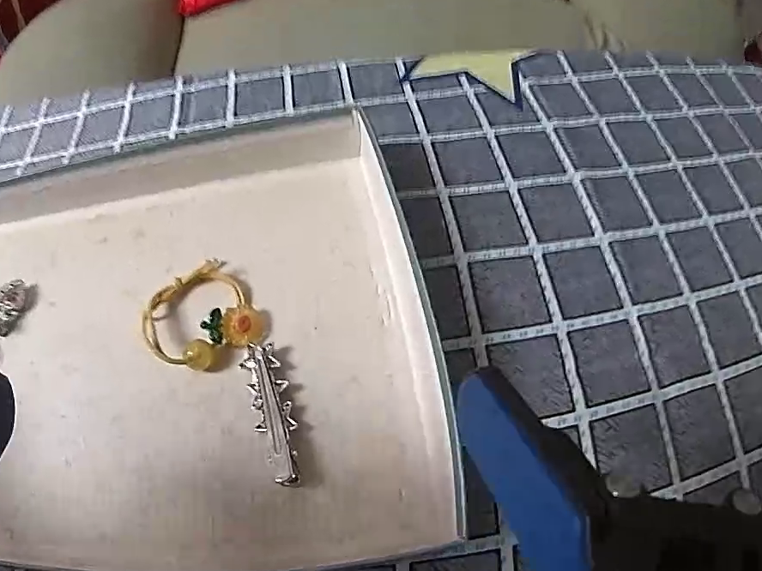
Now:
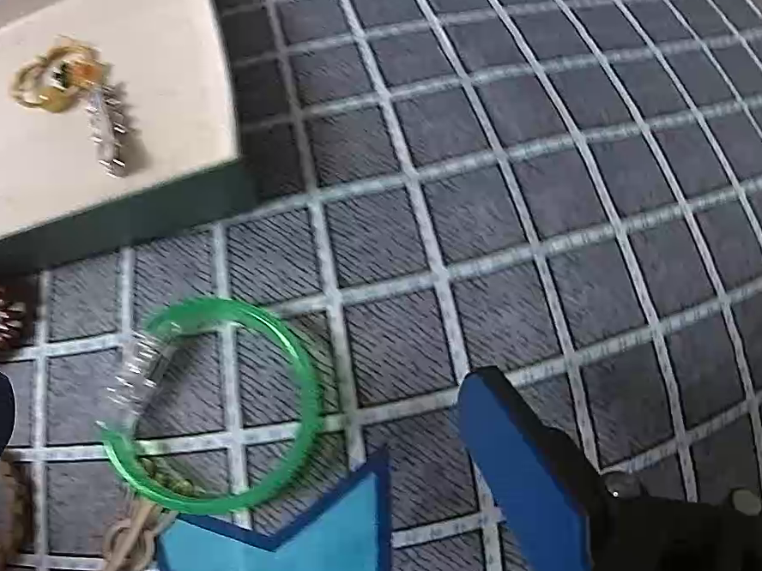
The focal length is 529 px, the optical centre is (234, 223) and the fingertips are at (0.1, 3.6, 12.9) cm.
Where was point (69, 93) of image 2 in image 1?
[220, 348]
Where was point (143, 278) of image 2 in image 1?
out of view
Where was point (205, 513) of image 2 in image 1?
out of view
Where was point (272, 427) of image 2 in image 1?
out of view
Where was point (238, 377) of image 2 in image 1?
out of view
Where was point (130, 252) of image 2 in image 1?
out of view
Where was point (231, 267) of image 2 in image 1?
out of view
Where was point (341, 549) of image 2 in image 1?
out of view
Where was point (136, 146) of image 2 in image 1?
[309, 450]
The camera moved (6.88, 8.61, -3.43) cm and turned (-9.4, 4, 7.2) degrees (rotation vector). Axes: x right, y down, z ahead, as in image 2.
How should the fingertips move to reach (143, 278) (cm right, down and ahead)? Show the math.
Same point in image 1: out of view, so can't triangulate
Depth ≈ 20.6 cm
Right of the camera = (x − centre x) × depth ÷ focal length = (143 − 234) × 20.6 ÷ 529 = -3.5 cm
Down from the camera = (y − centre y) × depth ÷ focal length = (278 − 223) × 20.6 ÷ 529 = 2.1 cm
From the fingertips = (right, down, depth) − fingertips = (-3.5, 2.1, 20.6) − (0.1, 3.6, 12.9) = (-3.6, -1.5, 7.7) cm
Is that point where the fingertips would close? no
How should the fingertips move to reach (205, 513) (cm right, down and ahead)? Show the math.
Same point in image 1: out of view, so can't triangulate
Depth ≈ 14.9 cm
Right of the camera ≈ -0.9 cm
Down from the camera ≈ 9.2 cm
From the fingertips = (right, down, depth) − fingertips = (-0.9, 9.2, 14.9) − (0.1, 3.6, 12.9) = (-1.0, 5.6, 2.0) cm
Is that point where the fingertips would close? no
